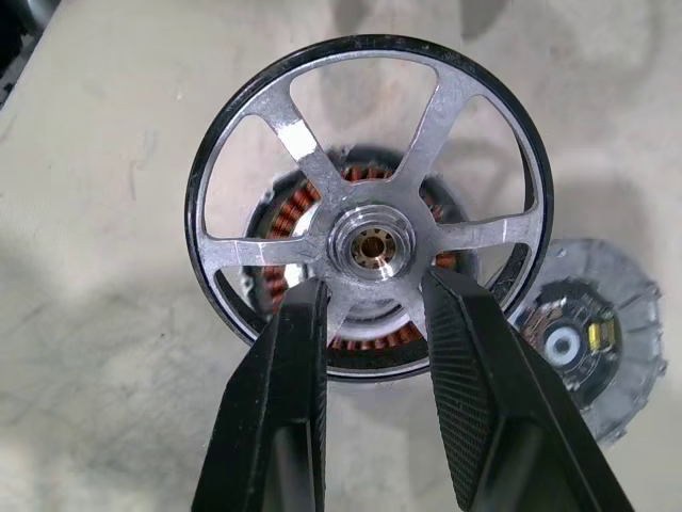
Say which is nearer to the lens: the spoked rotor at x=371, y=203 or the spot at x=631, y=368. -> the spoked rotor at x=371, y=203
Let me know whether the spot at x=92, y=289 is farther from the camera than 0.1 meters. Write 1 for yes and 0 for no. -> 1
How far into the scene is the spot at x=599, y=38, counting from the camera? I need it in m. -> around 0.202 meters
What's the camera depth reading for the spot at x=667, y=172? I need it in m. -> around 0.206 meters
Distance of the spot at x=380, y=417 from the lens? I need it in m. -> around 0.190 meters
